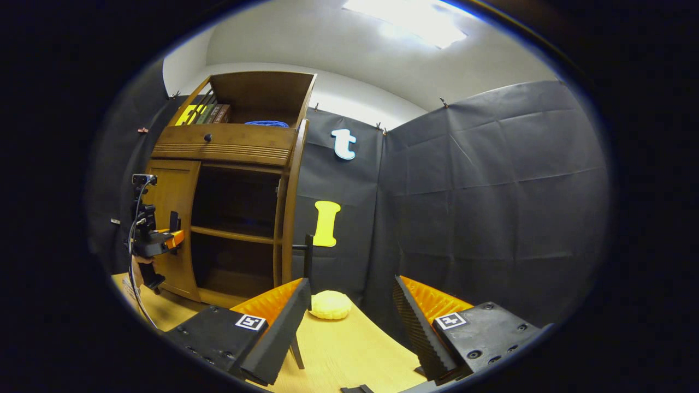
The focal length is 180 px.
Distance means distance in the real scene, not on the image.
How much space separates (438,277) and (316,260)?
2.455 ft

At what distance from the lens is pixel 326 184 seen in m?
1.142

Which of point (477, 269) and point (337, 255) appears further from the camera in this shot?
point (337, 255)

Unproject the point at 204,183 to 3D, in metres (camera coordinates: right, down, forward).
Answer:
(-0.733, -0.100, 0.648)

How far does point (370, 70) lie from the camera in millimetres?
1892

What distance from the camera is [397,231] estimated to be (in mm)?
1012

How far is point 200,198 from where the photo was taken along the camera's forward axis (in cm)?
63.4

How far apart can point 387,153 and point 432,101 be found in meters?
2.256

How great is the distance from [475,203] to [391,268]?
655 millimetres

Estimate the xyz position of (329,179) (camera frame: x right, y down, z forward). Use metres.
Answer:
(-0.144, -0.158, 1.151)

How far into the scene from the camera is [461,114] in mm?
719

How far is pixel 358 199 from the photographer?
1216mm

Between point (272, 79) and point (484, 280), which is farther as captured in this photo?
point (272, 79)

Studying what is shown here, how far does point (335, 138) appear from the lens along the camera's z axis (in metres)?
1.215

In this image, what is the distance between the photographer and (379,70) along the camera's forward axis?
186.5cm

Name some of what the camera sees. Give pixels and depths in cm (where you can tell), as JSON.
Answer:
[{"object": "desk", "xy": [349, 349]}, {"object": "pale yellow round cushion", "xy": [330, 304], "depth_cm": 54.3}]

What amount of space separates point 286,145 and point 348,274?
40.44 inches
